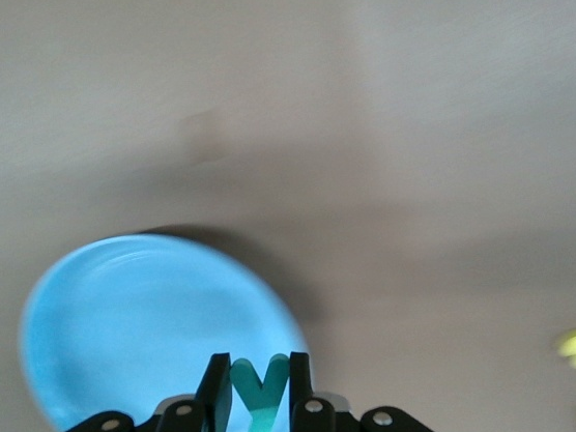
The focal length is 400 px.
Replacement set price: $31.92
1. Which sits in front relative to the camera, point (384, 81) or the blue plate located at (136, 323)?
Point (384, 81).
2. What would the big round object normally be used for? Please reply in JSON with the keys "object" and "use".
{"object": "plate", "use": "serving or holding food"}
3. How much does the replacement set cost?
It costs $31.92.
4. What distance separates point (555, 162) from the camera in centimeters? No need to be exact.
Approximately 23 cm.
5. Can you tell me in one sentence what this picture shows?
A black gripper holds a teal Y-shaped piece over a light blue plate on a greyish surface, with a bit of something yellow at the right edge.
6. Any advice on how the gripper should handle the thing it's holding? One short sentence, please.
Keep a firm but gentle grip on both sides so it doesn't slip out.
